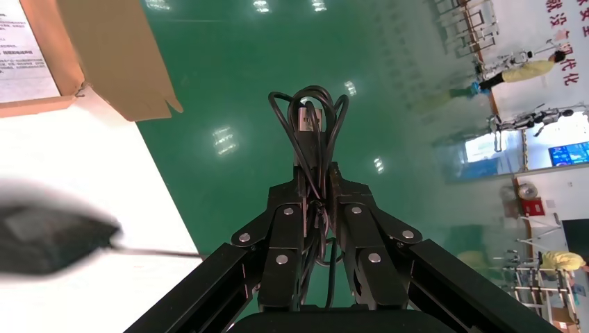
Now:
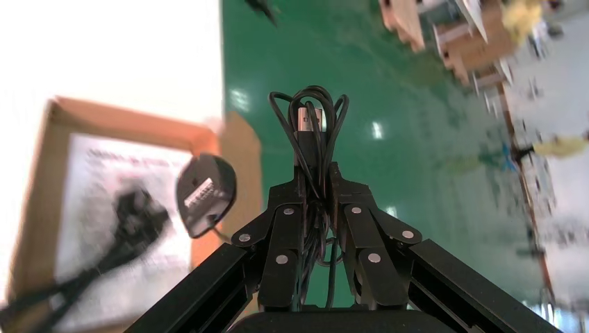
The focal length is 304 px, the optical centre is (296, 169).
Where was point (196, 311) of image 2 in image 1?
on the gripper
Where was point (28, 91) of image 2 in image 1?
out of view
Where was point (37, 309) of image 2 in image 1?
out of view
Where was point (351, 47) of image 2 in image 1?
out of view
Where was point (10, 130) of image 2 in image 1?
out of view
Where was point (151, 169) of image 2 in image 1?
out of view
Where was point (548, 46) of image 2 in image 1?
out of view
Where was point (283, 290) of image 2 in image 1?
on the gripper
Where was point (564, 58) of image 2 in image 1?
out of view
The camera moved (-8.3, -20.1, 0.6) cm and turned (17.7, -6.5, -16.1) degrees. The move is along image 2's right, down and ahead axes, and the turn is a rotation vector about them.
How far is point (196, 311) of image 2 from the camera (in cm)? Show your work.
Same point in image 1: it moves with the camera, so can't triangulate
Depth by eye ≈ 7.8 cm
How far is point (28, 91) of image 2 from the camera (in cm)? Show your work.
Same point in image 1: out of view, so can't triangulate
Depth by eye ≈ 30.8 cm
